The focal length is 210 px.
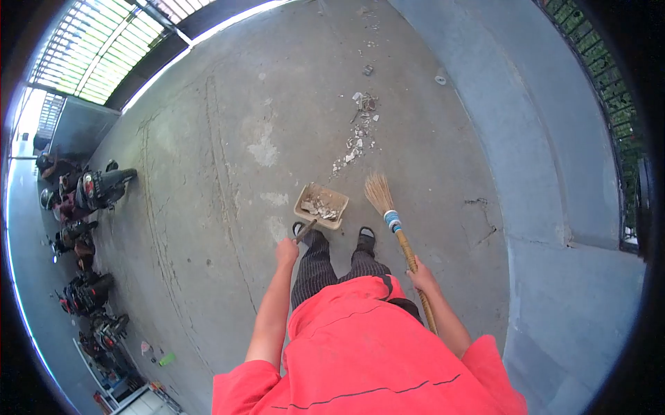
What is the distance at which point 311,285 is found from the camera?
66.5 centimetres

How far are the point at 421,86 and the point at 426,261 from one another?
1.27 m

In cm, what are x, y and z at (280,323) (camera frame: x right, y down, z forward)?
(-9.9, 24.3, 39.6)

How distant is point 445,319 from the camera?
396 millimetres

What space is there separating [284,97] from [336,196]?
82.0 centimetres

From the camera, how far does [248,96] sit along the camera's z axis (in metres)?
1.41

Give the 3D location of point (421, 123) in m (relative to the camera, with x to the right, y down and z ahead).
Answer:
(0.671, -0.610, 1.320)

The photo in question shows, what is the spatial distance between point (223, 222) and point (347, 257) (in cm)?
94.2

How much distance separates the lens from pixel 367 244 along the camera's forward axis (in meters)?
1.31

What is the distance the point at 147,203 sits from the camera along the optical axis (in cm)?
158.2

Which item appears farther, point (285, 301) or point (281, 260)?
point (281, 260)

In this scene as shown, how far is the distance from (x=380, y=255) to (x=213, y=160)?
1.43 m

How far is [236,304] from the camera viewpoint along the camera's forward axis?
1.47 metres

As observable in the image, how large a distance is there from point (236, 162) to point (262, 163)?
0.783ft

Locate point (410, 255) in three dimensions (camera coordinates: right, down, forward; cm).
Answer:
(28.7, 16.0, 67.9)

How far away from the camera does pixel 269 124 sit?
1406 millimetres

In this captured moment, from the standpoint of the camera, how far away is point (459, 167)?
50.41 inches

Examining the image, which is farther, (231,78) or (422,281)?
(231,78)

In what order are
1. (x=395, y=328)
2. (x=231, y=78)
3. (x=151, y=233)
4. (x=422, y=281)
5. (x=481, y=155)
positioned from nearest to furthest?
(x=395, y=328)
(x=422, y=281)
(x=481, y=155)
(x=231, y=78)
(x=151, y=233)

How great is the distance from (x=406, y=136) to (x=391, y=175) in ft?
0.99

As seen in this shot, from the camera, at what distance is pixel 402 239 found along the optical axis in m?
0.74

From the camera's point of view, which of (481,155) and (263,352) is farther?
(481,155)

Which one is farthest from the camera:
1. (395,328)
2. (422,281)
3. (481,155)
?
(481,155)
